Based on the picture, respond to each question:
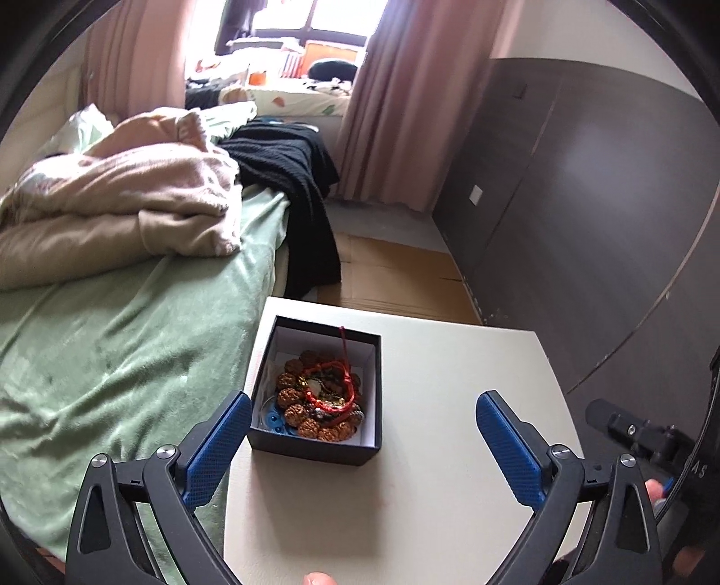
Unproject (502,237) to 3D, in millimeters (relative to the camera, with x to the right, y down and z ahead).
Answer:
(580, -310, 1013)

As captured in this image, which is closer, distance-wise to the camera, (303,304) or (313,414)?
(313,414)

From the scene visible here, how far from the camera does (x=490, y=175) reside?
1086mm

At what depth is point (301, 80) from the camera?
4.381ft

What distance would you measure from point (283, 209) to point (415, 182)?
3.931 feet

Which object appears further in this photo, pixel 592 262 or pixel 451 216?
pixel 451 216

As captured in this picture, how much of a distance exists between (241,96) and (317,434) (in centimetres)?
170.1

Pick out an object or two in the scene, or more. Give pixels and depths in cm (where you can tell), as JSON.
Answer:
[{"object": "white table", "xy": [450, 383], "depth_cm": 31.8}, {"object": "black open box", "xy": [314, 447], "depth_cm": 19.3}, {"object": "green cover", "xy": [121, 341]}, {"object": "black garment", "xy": [293, 176], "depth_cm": 60.2}, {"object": "red cord bracelet", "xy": [341, 391]}, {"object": "beige blanket", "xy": [121, 202]}]

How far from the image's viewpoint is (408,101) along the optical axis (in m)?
1.128

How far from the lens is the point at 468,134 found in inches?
48.99

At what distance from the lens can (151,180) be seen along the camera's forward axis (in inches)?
12.18

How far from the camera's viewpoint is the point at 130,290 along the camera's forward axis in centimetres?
28.2

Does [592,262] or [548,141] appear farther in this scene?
[548,141]

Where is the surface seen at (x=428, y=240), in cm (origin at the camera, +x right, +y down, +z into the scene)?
(37.2, -40.8, 149.2)

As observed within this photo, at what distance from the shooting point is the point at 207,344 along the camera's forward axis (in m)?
0.273

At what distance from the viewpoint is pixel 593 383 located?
53.3 cm

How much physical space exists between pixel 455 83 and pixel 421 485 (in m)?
1.649

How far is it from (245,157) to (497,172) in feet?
3.459
